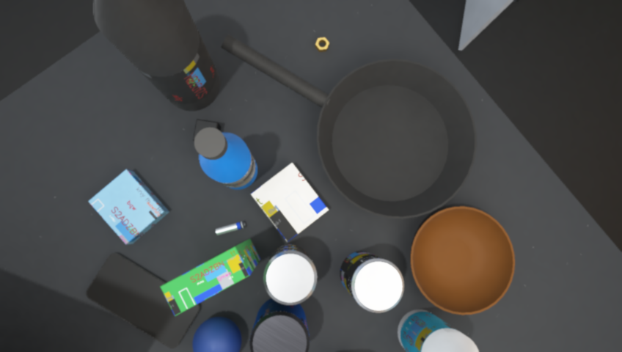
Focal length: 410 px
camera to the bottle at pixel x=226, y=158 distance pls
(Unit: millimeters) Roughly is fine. 436 mm.
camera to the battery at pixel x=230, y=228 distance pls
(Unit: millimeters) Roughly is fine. 609 mm.
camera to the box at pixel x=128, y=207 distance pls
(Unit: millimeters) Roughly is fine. 587 mm.
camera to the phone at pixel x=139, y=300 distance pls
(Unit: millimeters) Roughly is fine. 593 mm.
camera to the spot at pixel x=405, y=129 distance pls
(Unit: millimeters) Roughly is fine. 647 mm.
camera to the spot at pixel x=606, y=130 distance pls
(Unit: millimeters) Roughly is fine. 1644 mm.
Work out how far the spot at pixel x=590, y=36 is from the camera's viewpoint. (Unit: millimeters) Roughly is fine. 1683 mm.
